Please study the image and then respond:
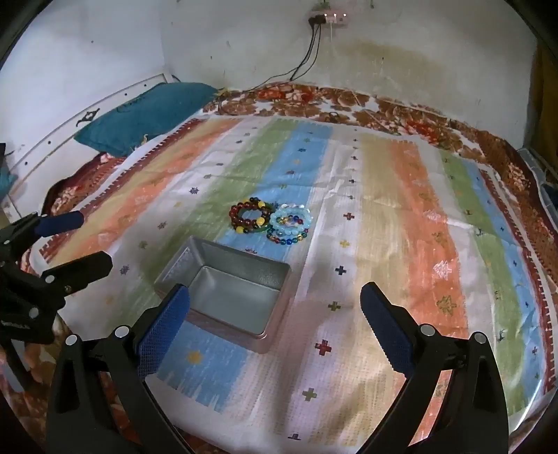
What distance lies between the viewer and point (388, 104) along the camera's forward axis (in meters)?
0.708

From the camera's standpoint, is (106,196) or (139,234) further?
(106,196)

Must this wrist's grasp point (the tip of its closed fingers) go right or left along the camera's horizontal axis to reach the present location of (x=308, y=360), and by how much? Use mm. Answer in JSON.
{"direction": "right", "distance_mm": 32}

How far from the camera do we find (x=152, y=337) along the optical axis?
0.067 metres

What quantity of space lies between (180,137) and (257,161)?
396 millimetres

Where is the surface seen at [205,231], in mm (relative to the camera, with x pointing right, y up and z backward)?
(-126, -5, -359)

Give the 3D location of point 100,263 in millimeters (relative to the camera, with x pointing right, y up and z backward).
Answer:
(-112, -22, -99)

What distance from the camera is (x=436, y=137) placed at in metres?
0.609

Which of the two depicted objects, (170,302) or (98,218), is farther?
(98,218)

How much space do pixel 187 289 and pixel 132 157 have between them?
72.5 cm

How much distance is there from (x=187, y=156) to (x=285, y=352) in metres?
0.562

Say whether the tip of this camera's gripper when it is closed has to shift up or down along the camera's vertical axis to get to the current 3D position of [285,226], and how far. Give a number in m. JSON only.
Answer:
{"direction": "up", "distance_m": 0.039}

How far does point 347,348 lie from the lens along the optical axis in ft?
0.701

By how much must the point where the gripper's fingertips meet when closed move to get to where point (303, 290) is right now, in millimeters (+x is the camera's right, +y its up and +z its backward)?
(32, -46, -151)

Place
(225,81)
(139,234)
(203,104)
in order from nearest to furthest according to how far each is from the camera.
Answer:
(139,234) < (203,104) < (225,81)

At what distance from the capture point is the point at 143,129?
2.109 feet

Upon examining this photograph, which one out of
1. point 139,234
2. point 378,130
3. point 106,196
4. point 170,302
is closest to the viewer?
point 170,302

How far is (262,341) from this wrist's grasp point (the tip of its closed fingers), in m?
0.094

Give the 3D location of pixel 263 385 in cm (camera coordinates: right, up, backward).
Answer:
(-1.7, -17.0, -18.8)

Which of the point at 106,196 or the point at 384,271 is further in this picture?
the point at 106,196

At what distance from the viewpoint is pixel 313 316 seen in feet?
0.816

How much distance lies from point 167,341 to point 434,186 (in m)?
0.603

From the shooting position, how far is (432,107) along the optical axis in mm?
677

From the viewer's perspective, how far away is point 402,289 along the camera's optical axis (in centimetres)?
26.8

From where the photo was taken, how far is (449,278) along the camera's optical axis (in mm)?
268

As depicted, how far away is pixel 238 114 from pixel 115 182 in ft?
1.816

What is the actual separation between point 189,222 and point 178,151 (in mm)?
352
